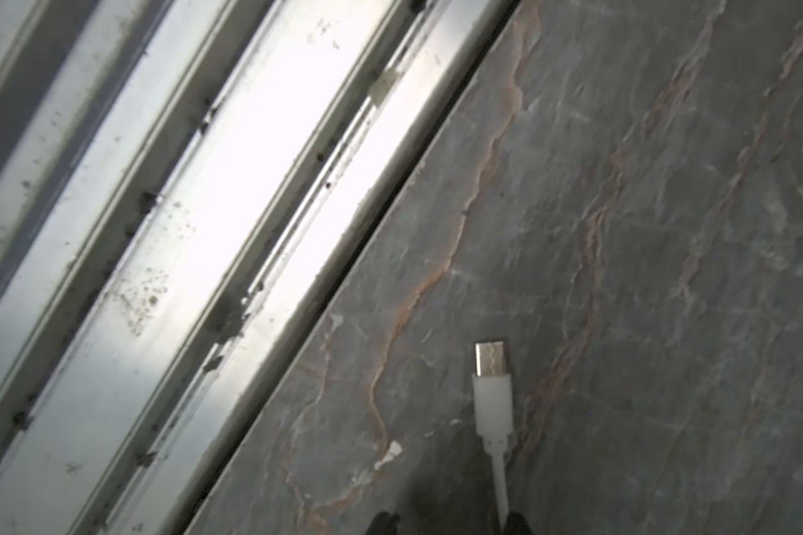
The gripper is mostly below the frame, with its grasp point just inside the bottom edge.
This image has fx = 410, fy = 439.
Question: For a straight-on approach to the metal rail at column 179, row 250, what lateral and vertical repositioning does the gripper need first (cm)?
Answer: Move the gripper 6.8 cm left and 5.4 cm up.

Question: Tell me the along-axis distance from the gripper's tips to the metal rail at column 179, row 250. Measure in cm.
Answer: Around 3.1 cm to go.

